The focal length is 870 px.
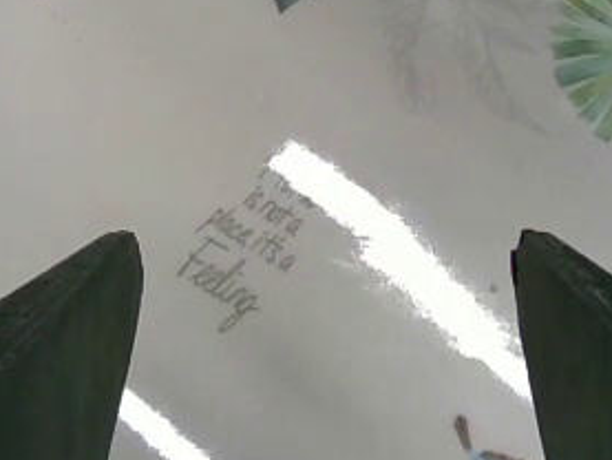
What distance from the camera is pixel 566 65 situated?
0.952 feet

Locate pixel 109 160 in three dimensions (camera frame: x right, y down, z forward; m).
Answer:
(-0.064, -0.023, 0.287)

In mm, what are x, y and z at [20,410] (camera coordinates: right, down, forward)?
(-31, 19, 98)

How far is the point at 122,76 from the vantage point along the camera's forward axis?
0.950 ft

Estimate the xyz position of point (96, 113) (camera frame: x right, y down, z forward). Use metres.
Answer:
(-0.070, -0.039, 0.288)

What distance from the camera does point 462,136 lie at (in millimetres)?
288

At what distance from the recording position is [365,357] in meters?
0.281

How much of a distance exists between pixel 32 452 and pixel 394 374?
0.190 meters

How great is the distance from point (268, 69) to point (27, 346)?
203mm

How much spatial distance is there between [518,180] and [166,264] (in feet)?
0.388

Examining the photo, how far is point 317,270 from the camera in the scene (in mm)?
283

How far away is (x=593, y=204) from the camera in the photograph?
0.286 metres

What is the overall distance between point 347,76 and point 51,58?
100mm

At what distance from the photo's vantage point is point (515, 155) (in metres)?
0.287

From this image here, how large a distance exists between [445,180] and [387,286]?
4.0 cm

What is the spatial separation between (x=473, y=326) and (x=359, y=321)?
0.037 m

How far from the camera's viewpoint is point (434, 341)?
0.924ft

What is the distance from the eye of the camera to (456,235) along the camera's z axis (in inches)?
11.21
